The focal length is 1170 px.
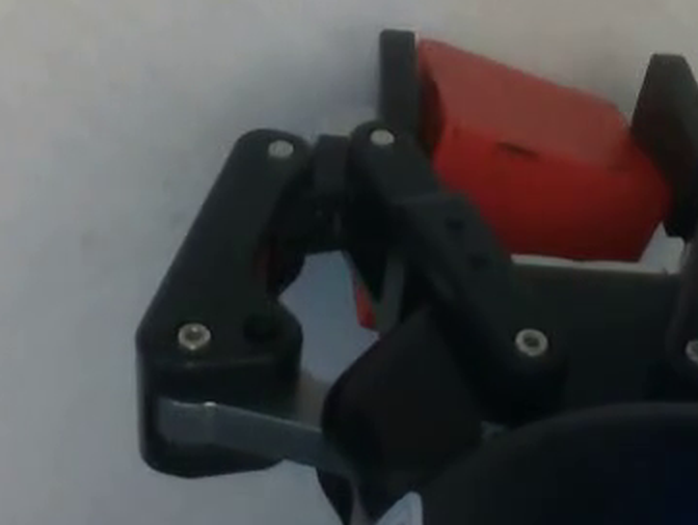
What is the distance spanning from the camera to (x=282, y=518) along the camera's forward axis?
33.9 centimetres

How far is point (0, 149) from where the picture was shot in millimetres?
275

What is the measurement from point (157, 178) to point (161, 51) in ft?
0.105

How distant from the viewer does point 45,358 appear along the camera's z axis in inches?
12.02

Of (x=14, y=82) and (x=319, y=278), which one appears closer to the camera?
(x=14, y=82)

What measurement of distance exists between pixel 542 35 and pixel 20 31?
4.65 inches

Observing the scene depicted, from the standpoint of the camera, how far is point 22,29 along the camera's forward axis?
262mm

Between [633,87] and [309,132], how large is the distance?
0.079 meters

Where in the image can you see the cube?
(535, 166)

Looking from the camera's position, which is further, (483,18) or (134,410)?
(134,410)

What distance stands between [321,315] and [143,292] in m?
0.046

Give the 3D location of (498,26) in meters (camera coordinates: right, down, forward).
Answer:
(0.035, -0.055, 0.271)

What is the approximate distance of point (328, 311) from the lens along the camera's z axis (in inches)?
12.06

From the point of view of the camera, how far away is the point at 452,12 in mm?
268

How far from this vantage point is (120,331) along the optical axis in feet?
0.995

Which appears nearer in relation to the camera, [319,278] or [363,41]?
[363,41]

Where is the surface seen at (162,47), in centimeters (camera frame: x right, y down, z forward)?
(-4.2, -4.8, 26.6)

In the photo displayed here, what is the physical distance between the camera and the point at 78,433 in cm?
31.8
